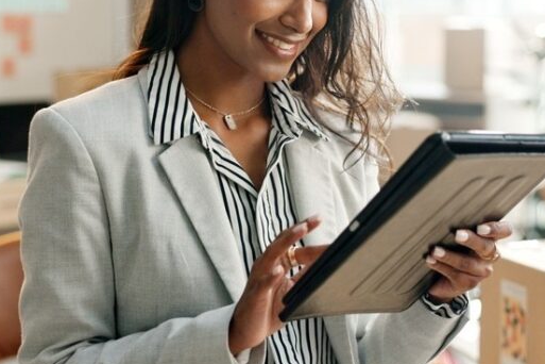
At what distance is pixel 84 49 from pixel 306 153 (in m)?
5.31

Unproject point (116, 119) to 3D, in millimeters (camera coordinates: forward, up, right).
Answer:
(1574, 78, -195)

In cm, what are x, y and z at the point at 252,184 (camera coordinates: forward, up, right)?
(166, 0, -3)

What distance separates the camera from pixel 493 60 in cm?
776

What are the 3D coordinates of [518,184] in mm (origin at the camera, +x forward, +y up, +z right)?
(1506, -3, 295)

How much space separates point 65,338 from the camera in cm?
151

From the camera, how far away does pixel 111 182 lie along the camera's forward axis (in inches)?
60.3

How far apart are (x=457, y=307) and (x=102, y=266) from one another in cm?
48

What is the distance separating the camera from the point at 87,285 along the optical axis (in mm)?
1511

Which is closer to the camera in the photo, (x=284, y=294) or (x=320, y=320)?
(x=284, y=294)

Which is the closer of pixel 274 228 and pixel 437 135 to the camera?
pixel 437 135

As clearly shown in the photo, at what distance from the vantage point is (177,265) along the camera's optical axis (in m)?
1.53

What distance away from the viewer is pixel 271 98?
1.74 meters

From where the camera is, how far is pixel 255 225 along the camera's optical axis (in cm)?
163

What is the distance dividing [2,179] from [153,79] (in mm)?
3678

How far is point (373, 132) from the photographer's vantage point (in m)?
1.84

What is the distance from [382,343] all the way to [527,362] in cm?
65

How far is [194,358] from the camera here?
4.71ft

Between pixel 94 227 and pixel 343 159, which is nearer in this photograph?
pixel 94 227

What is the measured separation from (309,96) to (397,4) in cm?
658

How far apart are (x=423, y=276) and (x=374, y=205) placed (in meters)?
0.27
